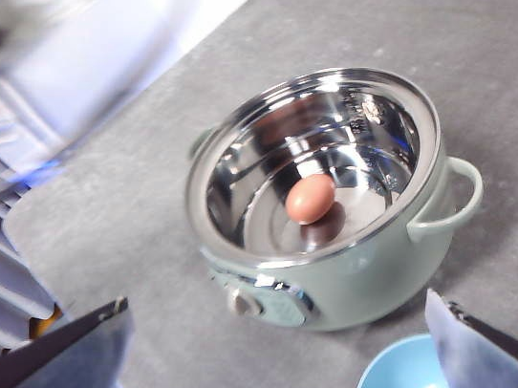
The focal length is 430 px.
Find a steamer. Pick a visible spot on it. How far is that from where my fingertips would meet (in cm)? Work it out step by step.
Where the fingertips would meet: at (283, 309), depth ≈ 13.4 cm
Steamer: at (353, 275), depth ≈ 32.7 cm
Ahead = object depth - fingertip depth = 32.7 - 13.4 = 19.3 cm
Right of the fingertips ≈ 5.3 cm
Down from the fingertips ≈ 1.2 cm
Distance = sqrt(ahead^2 + right^2 + down^2) = sqrt(19.3^2 + 5.3^2 + 1.2^2) = 20.1 cm
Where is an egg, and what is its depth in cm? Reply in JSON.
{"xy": [310, 199], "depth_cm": 41.5}
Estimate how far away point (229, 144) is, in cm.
43.9
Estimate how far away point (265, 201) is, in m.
0.472
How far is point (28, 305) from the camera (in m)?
1.576
